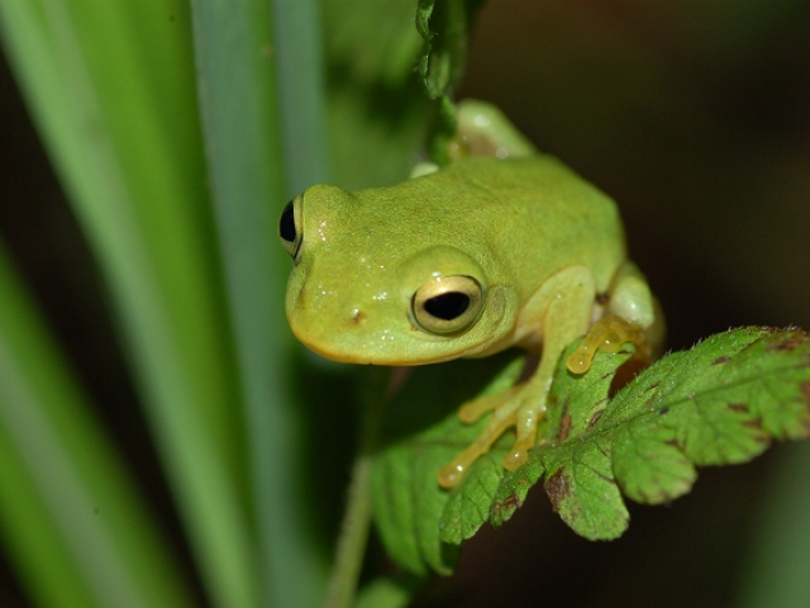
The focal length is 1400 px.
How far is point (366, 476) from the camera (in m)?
0.087
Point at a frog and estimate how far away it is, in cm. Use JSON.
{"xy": [468, 272], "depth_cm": 8.2}
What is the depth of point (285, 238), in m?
0.085
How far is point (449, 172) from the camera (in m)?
0.090
